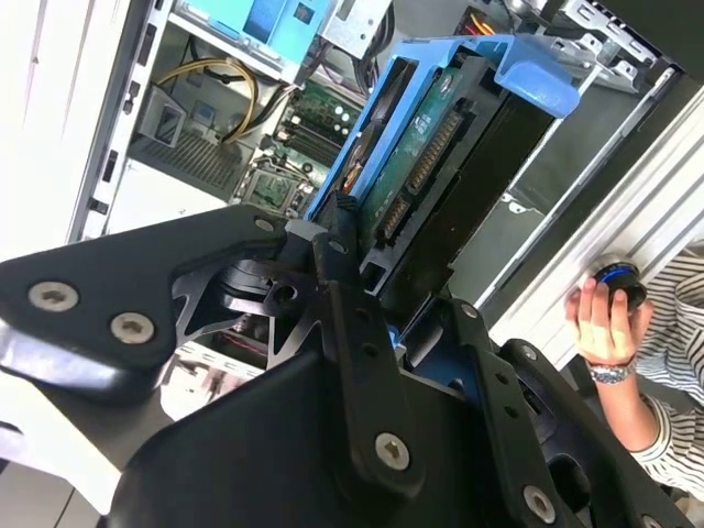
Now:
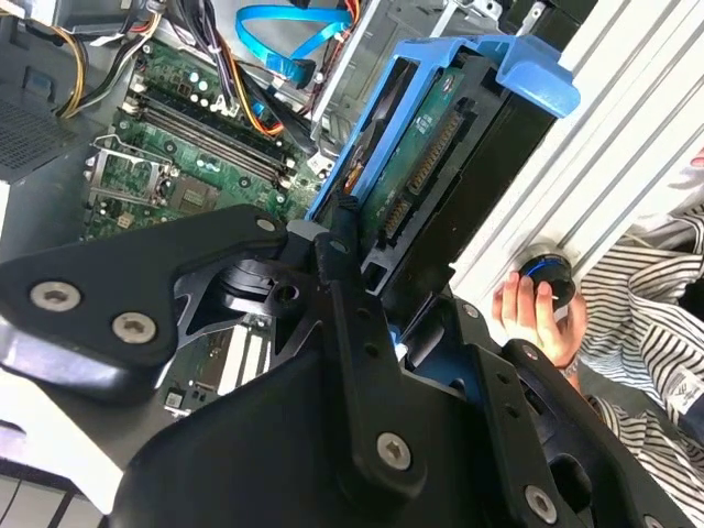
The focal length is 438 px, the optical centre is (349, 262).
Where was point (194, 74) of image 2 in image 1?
[339, 107]
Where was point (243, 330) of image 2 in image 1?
hidden
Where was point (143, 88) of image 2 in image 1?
[299, 119]
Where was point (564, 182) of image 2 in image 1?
[638, 199]
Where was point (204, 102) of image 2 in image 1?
[344, 131]
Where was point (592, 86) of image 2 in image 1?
hidden
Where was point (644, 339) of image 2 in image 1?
[689, 342]
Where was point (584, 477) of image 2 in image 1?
on the gripper
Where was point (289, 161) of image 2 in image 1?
hidden
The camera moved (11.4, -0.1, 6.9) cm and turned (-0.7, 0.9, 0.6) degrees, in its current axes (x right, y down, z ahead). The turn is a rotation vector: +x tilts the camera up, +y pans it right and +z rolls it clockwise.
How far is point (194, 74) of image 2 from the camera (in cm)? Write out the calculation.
In image 1: (339, 107)
Lens distortion: small
With the camera's turn undone = (339, 107) rotated by (0.7, -0.9, -0.6) degrees = (330, 101)
Disparity in x = 330 - 194 = 136 px
Pixels from centre = 330 - 349 = -19 px
Depth = (focal length · move right - pixels from centre · move ahead) / disparity = (438 · 11.4 - (-19) · 6.9) / 136 = (4993.2 - (-131.1)) / 136 = 5124.3 / 136 = 37.7 cm
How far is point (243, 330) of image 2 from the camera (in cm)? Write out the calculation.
In image 1: hidden, so can't triangulate
Depth by eye ≈ 51.4 cm
